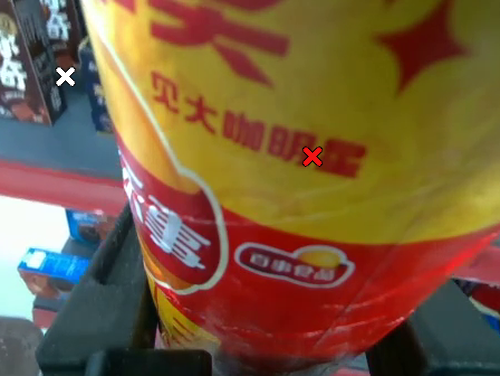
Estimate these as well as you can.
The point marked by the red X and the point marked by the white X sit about 50.2 centimetres from each other.
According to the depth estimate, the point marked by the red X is 4.0 centimetres from the camera.
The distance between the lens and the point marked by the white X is 45.7 centimetres.
